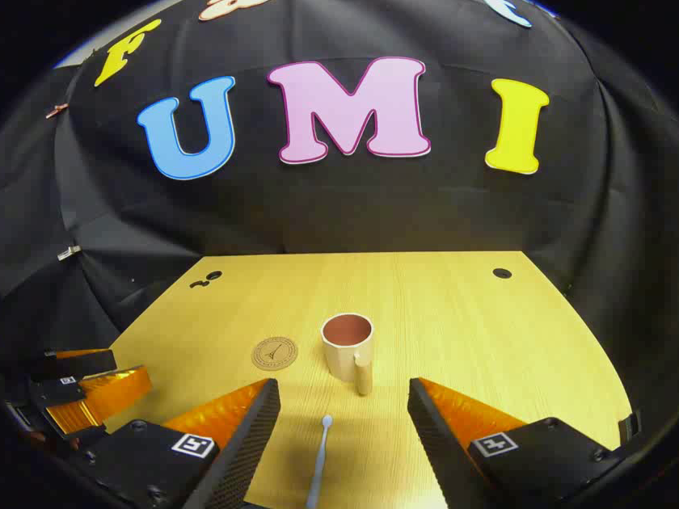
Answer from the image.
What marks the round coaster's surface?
It has a dark printed or engraved design inside a circular border.
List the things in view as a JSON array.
["mug", "round coaster", "spoon-like utensil", "wooden table", "black cloth backdrop", "colourful letters", "gripper fingers"]
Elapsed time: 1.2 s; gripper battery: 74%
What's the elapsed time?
1.2 seconds
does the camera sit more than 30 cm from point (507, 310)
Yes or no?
yes
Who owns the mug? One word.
Unknown
